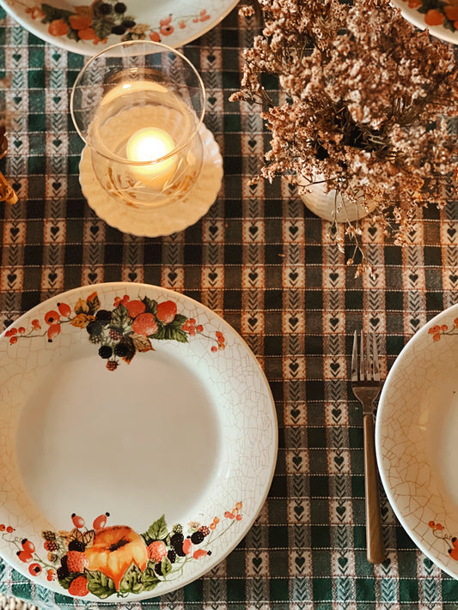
### Check: the white scalloped saucer nearer than 10 in to camera?
no

### How far is the silver fork from me, looking through this camera? Roughly is fine. Tell me briefly.
Along the camera's viewing axis, the silver fork is 31 in out.

### How much distance separates the camera from the glass candle holder? Roughly is fine. Tell me briefly.
The estimated depth of the glass candle holder from the camera is 31 in.

### Compute the depth of the white ceramic vase in camera coordinates. Roughly is fine. Tell me briefly.
From where the picture was taken, the white ceramic vase is about 30 in away.

### Please determine whether the spot at <58, 237> is closer to the camera than the spot at <329, 136>.
no

### How far is the white scalloped saucer at <159, 214> from the white ceramic vase at <332, 204>? Roughly is fine. Tell me briefly.
Straight-line distance, the white scalloped saucer at <159, 214> to the white ceramic vase at <332, 204>: 6 in.

### The spot at <3, 163> — depth? Roughly is fine. Tell me briefly.
The estimated depth of the spot at <3, 163> from the camera is 33 in.

